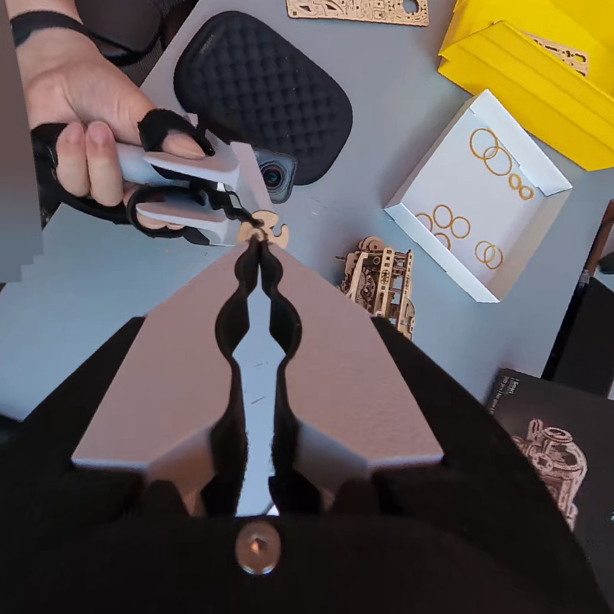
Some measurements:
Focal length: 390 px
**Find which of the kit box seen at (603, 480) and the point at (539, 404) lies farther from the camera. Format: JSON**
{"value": "point at (539, 404)"}

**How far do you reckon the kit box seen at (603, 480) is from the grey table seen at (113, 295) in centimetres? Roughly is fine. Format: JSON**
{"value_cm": 48}

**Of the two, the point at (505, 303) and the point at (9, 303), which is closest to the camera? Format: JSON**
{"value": "point at (9, 303)"}

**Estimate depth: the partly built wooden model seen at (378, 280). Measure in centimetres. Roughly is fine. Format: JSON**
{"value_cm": 37}

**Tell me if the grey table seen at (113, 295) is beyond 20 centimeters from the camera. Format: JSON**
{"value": true}

